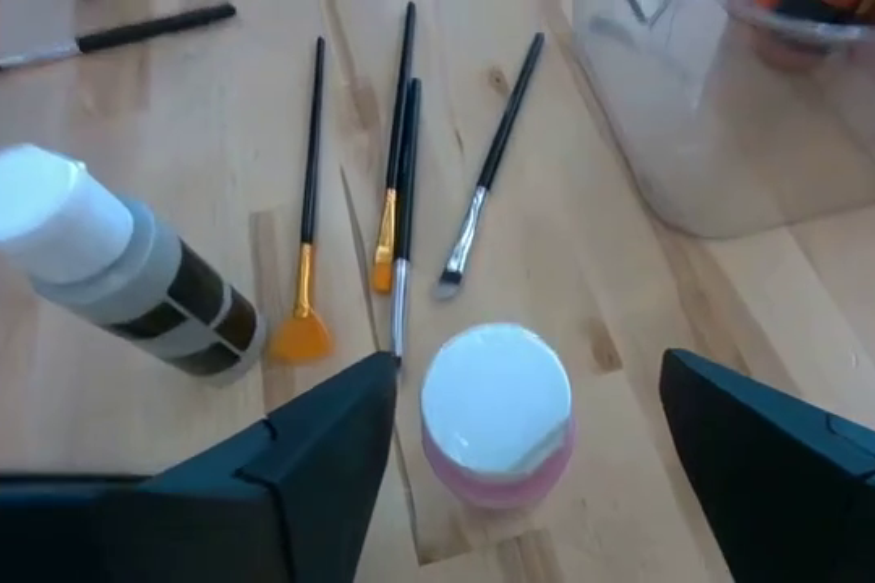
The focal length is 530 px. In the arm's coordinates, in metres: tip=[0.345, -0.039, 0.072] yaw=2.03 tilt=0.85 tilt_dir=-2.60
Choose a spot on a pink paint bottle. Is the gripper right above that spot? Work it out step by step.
Pink paint bottle: at (495, 412)
Where the gripper would land: (541, 377)
Offset right in the picture ≈ -0.009 m
Offset up in the picture ≈ -0.011 m
Picture right, in the arm's axes = (cos(yaw), sin(yaw)) = (cos(2.03), sin(2.03)) = (-0.443, 0.896)
Picture up, in the arm's axes = (-sin(yaw), cos(yaw)) = (-0.896, -0.443)
Move = offset right · picture right + offset up · picture up = -0.009 · (-0.443, 0.896) + (-0.011) · (-0.896, -0.443) = (0.014, -0.003) m
Goal = tip + move = (0.345, -0.039) + (0.014, -0.003) = (0.359, -0.042) m
Length of the move = √(0.014² + (-0.003)²) = 0.014 m
Lined up (within 0.02 m)? 0.014 < 0.02, so yes
